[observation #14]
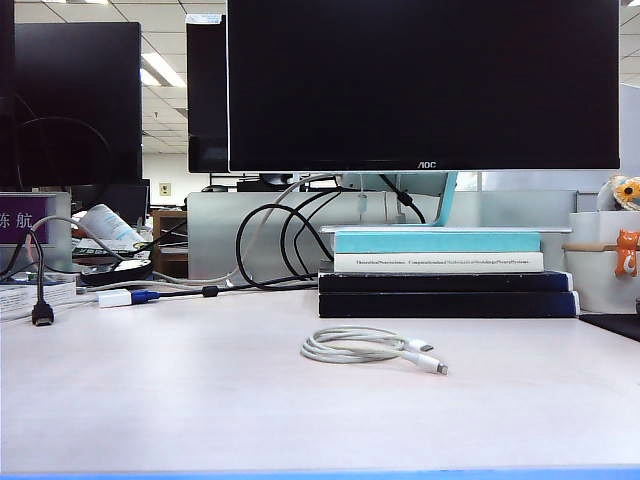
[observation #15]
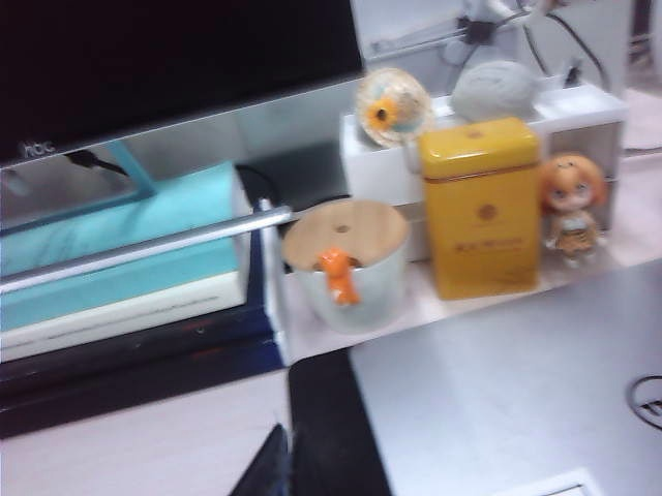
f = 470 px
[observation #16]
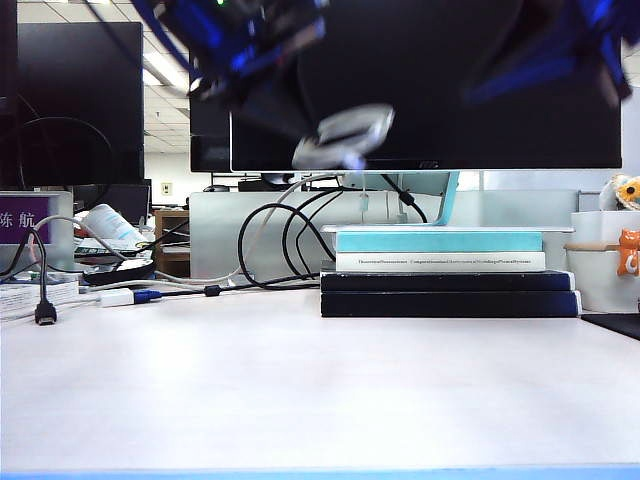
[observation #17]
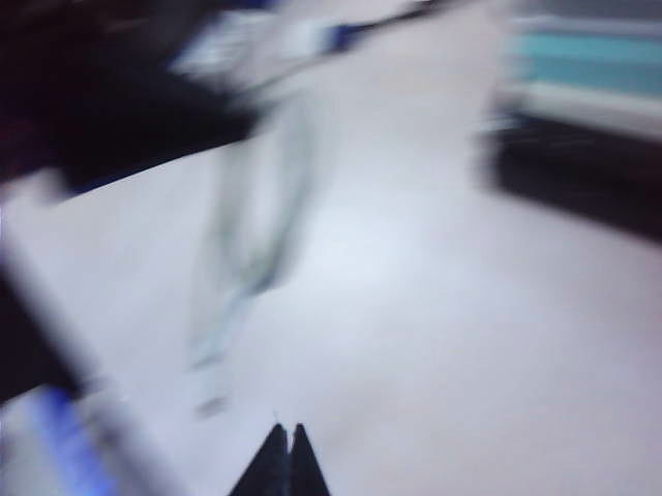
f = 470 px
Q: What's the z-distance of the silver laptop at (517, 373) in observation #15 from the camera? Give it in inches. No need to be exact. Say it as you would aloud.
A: twelve inches
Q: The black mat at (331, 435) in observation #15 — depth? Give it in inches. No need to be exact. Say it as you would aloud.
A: twelve inches
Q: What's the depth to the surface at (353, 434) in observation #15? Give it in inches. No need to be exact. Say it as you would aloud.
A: twelve inches
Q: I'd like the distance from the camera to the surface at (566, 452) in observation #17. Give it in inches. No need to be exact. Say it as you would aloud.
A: ten inches
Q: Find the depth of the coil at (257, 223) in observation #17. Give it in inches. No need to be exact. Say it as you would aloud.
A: eighteen inches
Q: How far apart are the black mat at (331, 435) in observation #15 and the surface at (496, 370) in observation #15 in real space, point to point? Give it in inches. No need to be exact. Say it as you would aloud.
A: five inches
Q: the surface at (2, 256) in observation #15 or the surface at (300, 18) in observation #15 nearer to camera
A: the surface at (300, 18) in observation #15
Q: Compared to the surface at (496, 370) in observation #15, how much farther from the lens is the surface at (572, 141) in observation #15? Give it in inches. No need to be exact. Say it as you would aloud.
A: three inches
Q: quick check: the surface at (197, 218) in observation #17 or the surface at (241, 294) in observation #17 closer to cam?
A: the surface at (241, 294) in observation #17
